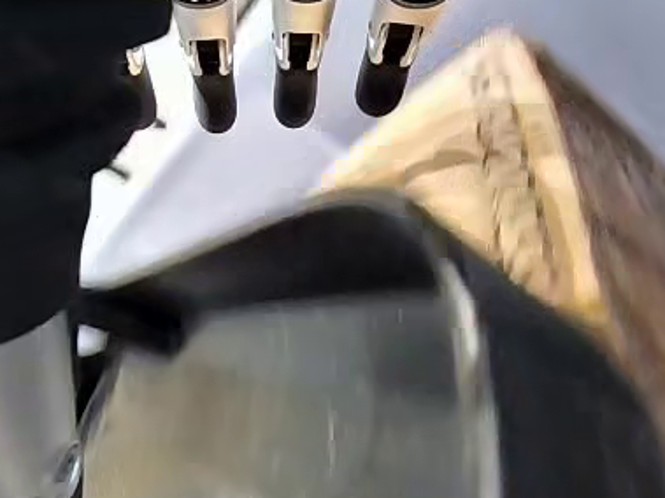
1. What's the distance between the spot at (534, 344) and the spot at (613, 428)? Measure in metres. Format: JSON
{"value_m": 0.016}
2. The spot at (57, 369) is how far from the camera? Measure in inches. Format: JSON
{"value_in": 2.8}
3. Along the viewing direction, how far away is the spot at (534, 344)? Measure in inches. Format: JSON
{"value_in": 3.2}
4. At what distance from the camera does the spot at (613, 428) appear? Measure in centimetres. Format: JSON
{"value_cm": 8.2}
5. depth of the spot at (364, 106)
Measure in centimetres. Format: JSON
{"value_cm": 15.7}
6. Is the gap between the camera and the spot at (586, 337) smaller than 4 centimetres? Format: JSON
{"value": false}
